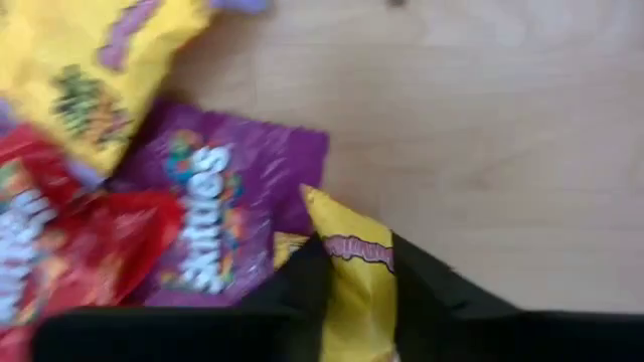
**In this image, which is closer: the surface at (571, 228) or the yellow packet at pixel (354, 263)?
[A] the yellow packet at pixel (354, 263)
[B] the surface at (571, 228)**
A

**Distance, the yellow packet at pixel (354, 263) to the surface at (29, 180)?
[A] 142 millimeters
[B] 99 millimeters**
B

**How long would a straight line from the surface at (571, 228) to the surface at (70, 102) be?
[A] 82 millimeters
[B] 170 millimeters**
B

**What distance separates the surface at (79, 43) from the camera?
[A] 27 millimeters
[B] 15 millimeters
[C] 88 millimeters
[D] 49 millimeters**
C

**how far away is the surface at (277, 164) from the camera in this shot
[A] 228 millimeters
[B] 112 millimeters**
B

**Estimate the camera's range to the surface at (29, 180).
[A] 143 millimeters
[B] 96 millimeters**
B

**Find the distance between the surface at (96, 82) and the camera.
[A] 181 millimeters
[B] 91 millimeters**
B

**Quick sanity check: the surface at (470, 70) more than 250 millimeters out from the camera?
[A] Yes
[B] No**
B

